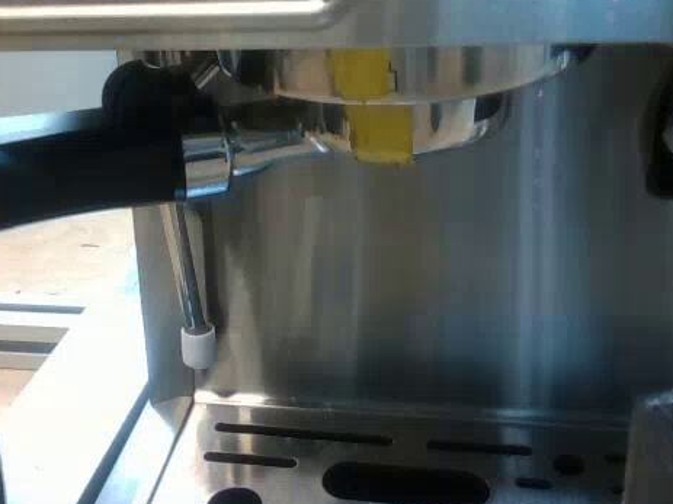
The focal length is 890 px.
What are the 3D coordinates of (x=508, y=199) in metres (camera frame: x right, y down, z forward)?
(0.056, -0.017, 0.292)

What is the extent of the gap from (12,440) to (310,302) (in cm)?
12.9

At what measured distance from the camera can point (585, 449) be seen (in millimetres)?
311

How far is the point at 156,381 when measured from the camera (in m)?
0.35

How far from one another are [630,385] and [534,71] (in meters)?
0.17

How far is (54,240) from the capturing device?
59.4cm

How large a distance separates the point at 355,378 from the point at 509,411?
0.06 metres

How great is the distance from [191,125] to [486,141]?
9.3 centimetres

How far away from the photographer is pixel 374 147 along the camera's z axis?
21.5cm

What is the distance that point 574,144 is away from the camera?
282mm

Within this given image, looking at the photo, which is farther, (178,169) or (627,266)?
(627,266)

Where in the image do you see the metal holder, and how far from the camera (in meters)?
[433, 116], 0.206 meters

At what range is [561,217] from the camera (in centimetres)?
29.3

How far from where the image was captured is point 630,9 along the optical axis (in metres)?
0.15

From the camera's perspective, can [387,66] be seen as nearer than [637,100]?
Yes

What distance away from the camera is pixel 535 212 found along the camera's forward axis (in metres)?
0.29

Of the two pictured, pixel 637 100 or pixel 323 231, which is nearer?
pixel 637 100

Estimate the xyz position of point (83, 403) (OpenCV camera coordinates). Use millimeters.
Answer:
(-103, 61, 356)

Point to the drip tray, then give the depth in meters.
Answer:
(404,487), 0.301 meters
